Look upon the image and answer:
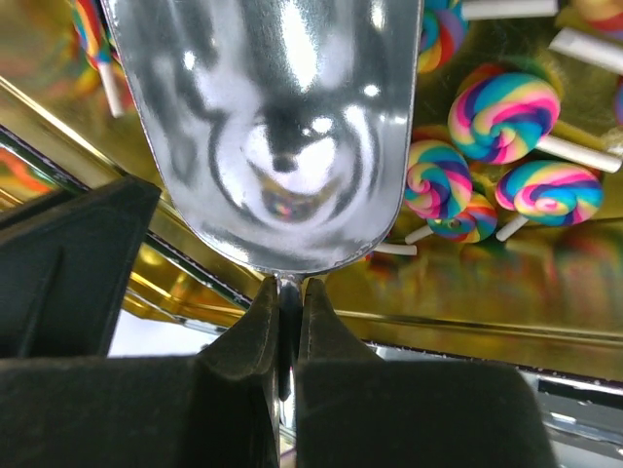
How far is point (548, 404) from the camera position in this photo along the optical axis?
29.0 centimetres

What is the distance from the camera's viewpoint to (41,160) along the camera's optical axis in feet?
0.413

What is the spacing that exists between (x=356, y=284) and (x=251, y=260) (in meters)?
0.082

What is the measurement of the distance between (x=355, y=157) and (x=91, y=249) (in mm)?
95

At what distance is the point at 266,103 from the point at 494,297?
0.097 m

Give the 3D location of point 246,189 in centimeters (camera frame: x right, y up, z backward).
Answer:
(-1.7, 1.2, -9.6)

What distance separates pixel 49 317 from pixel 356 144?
113mm

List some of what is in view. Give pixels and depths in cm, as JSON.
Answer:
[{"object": "metal scoop", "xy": [273, 127], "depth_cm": 8.7}]

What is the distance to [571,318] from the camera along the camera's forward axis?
4.17 inches

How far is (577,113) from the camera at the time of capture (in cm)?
9.1

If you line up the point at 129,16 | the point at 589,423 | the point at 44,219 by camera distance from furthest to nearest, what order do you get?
the point at 589,423 > the point at 44,219 > the point at 129,16

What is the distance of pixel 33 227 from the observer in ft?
0.382

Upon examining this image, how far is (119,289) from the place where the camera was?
0.442ft

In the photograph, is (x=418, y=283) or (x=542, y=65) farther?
(x=418, y=283)

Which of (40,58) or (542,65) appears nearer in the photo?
(542,65)

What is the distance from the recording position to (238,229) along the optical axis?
10.2 centimetres

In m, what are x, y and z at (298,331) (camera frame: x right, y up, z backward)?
(-0.004, -0.024, -0.095)

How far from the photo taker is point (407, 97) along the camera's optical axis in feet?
0.284
